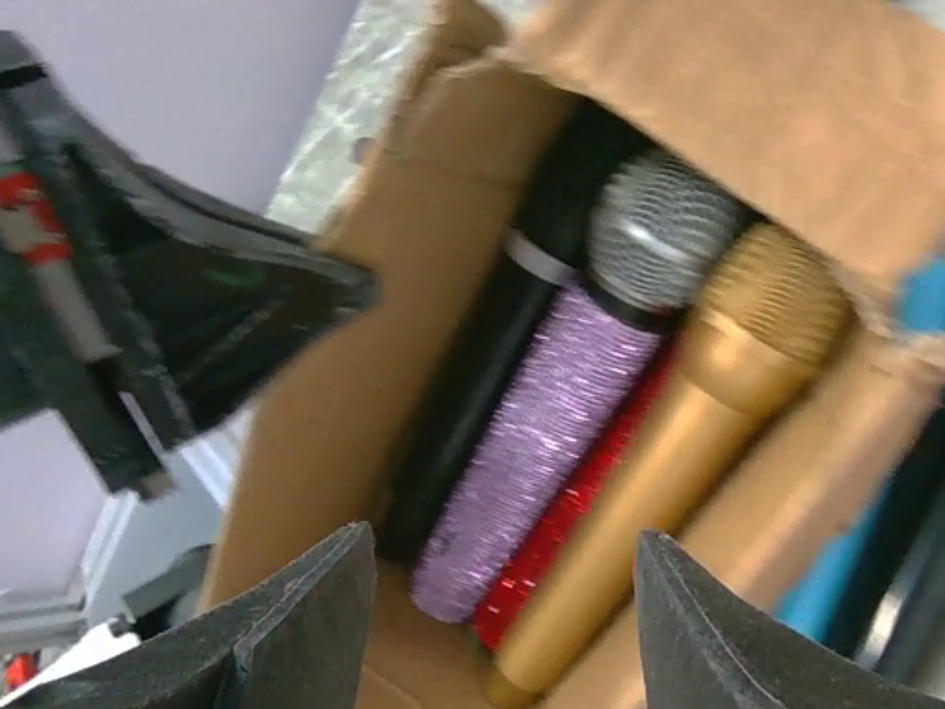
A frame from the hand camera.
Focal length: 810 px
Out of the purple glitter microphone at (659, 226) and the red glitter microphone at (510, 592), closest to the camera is the purple glitter microphone.
